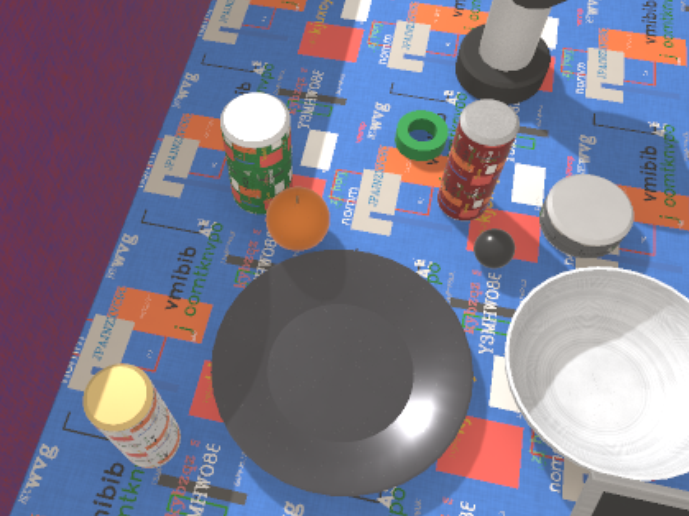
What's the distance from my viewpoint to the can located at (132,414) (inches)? 19.7 inches
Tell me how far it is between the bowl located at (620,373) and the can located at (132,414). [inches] 17.6 inches
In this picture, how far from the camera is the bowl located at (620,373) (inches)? 26.5 inches
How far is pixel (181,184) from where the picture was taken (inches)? 29.9 inches
